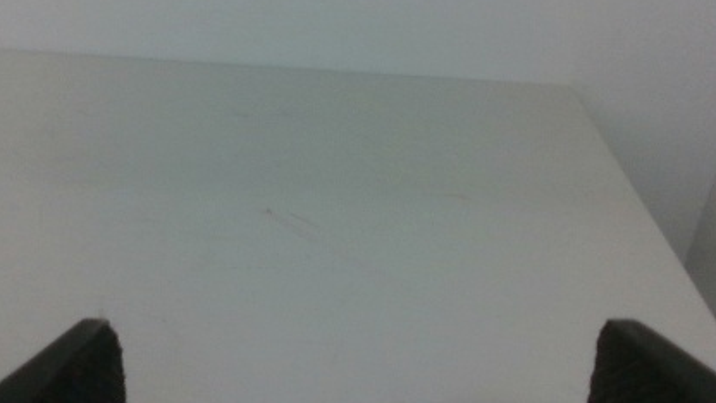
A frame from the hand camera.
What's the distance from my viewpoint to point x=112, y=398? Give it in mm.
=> 109mm
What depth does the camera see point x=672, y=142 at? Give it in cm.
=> 68.9cm
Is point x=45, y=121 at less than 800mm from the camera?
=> Yes
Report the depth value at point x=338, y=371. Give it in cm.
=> 34.1cm
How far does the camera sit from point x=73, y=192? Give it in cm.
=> 45.1cm
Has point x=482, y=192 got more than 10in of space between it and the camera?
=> Yes
